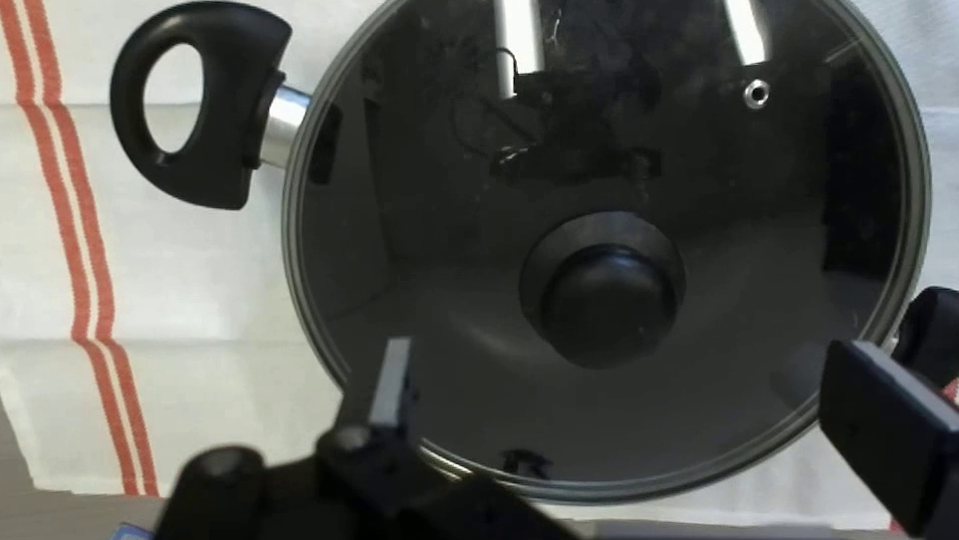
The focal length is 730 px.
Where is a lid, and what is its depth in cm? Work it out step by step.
Location: (440, 221)
Edges: (285, 213), (927, 213)
Span in pixels = 927 − 285 = 642 px
Physical span ≈ 24.6 cm
Distance from the camera = focal length × physical span ÷ span in pixels = 730 × 24.6 ÷ 642 = 28.0 cm
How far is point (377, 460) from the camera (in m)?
0.109
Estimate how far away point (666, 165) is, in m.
0.257
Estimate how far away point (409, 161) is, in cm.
26.9
